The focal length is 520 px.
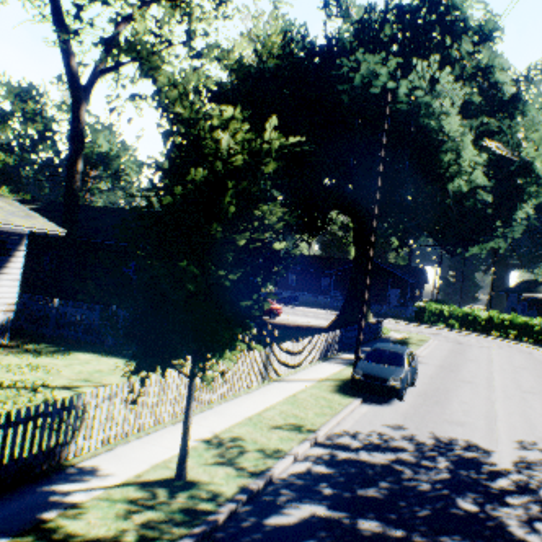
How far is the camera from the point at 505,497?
10.6 metres

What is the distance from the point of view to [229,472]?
10.6 metres

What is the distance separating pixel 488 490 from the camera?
10.9 m

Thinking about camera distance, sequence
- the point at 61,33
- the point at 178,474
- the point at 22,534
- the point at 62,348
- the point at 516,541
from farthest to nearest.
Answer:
1. the point at 61,33
2. the point at 62,348
3. the point at 178,474
4. the point at 516,541
5. the point at 22,534

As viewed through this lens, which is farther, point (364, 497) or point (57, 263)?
point (57, 263)

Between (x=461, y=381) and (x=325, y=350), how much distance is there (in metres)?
6.54

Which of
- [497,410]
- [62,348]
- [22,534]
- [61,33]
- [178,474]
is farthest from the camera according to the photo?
[61,33]

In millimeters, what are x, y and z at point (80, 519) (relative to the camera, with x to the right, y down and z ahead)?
(-2712, 3626, 8462)

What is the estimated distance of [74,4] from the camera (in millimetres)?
32526

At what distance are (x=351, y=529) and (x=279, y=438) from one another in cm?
420

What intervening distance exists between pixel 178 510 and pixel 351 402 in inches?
360

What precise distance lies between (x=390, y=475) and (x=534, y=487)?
3.27 metres

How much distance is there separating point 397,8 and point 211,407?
32.1m

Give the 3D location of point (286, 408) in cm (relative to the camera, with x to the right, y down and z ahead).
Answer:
(57, 395, 1562)

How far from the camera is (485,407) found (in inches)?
733

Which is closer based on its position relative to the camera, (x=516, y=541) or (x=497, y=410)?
(x=516, y=541)

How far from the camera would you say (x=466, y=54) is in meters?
38.0

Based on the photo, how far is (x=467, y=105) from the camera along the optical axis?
37.6 m

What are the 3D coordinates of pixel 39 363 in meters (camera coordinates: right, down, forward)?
(-7.56, 2.99, 19.07)

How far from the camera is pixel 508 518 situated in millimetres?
9658

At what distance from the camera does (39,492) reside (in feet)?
30.5

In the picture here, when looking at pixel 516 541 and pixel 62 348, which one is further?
pixel 62 348

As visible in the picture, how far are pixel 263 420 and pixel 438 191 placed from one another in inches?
855
